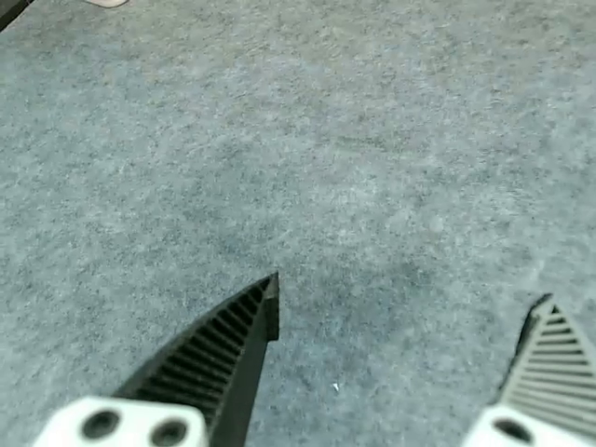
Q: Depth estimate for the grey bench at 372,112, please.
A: That's 22.4 centimeters.
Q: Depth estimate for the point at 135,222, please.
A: That's 22.6 centimeters.
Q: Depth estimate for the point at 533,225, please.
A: That's 17.6 centimeters.
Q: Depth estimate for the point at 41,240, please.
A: That's 23.6 centimeters.
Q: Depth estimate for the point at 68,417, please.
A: That's 7.2 centimeters.
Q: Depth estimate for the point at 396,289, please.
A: That's 17.6 centimeters.
